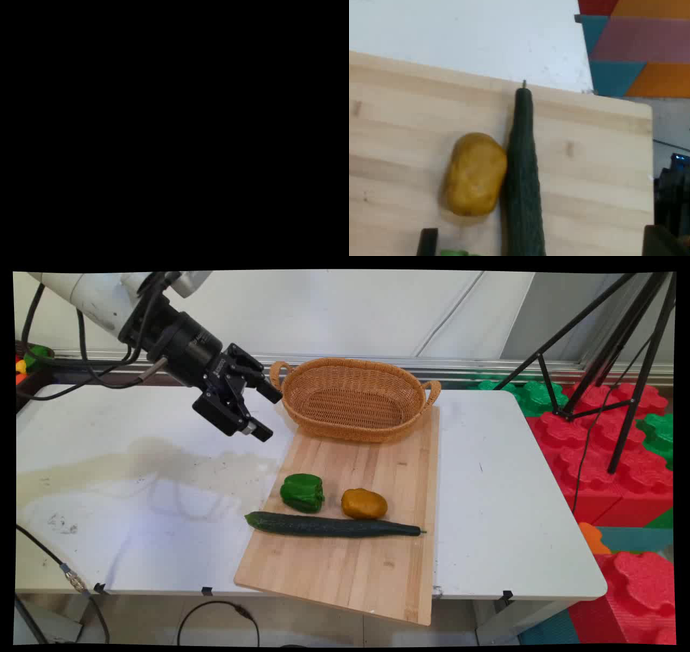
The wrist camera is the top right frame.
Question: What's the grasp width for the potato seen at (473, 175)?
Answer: 56 mm

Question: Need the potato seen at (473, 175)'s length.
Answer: 88 mm

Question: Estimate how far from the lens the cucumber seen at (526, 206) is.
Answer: 439 mm

